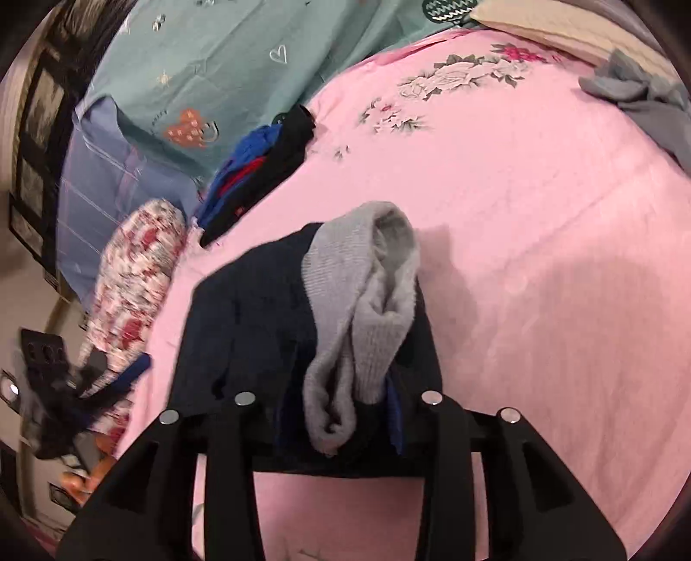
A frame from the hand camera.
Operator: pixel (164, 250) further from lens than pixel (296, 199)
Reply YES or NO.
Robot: YES
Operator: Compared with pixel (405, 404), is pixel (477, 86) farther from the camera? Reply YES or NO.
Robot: YES
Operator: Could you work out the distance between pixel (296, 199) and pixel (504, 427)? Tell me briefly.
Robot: Estimated: 351 mm.
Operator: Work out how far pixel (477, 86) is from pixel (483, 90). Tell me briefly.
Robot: About 17 mm.
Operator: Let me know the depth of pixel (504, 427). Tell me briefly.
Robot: The depth is 58 mm.
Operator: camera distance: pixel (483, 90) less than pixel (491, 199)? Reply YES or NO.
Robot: NO
